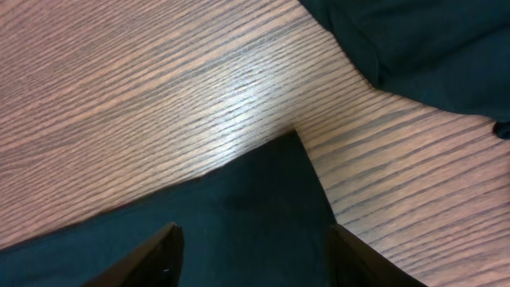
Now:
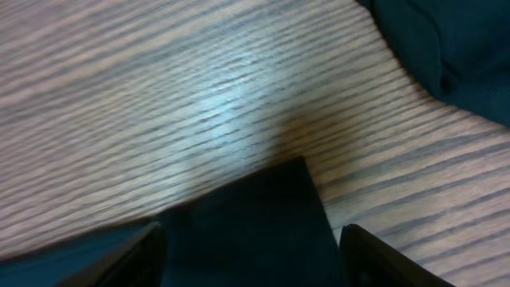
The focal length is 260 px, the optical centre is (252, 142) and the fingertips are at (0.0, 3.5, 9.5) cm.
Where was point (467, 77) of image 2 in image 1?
[393, 73]
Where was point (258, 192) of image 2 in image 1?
[269, 156]
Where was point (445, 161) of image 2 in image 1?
[389, 128]
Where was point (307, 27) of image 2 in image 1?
[294, 47]
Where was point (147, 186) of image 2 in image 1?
[195, 158]
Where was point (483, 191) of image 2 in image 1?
[414, 146]
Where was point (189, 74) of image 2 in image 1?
[218, 82]
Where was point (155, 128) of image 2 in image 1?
[199, 119]
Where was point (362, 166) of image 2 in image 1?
[335, 134]
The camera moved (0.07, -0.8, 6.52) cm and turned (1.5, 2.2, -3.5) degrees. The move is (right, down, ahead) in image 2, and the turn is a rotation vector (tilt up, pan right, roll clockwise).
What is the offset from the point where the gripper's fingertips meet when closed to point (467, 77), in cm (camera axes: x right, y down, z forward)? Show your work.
In image 1: (393, 73)
Lens distortion: small
Without the rotation = (393, 73) rotated by (-1.5, -2.2, 3.5) degrees = (383, 90)
Shift in x = 383 - 467 = -84 px
Pixels from centre = 383 - 252 = 131 px
Depth = (focal length × move right - pixels from centre × move ahead) / shift = (260 × 0.07 - 131 × 6.52) / (-84) = (18.2 - 854.12) / (-84) = -835.92 / (-84) = 10.0 cm
Right of the camera ≈ 8.4 cm
Down from the camera ≈ -2.5 cm
Offset = (right, down, depth) - fingertips = (8.4, -2.5, 10.0) - (0.0, 3.5, 9.5) = (8.4, -6.0, 0.5) cm
Between the fingers? no
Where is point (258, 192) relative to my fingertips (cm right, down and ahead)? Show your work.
In image 1: (269, 156)
Lens distortion: small
Without the rotation = (269, 156) rotated by (-1.5, -2.2, 3.5) degrees = (258, 164)
Shift in y = 164 - 192 = -28 px
Pixels from centre = 164 - 142 = 22 px
Depth = (focal length × move down - pixels from centre × move ahead) / shift = (260 × (-0.8) - 22 × 6.52) / (-28) = (-208 - 143.44) / (-28) = -351.44 / (-28) = 12.6 cm
Right of the camera = (x - centre x) × depth / focal length = (258 - 252) × 12.6 / 260 = 0.3 cm
Down from the camera = (y - centre y) × depth / focal length = (192 - 142) × 12.6 / 260 = 2.4 cm
Offset = (right, down, depth) - fingertips = (0.3, 2.4, 12.6) - (0.0, 3.5, 9.5) = (0.3, -1.1, 3.1) cm
Between the fingers? no
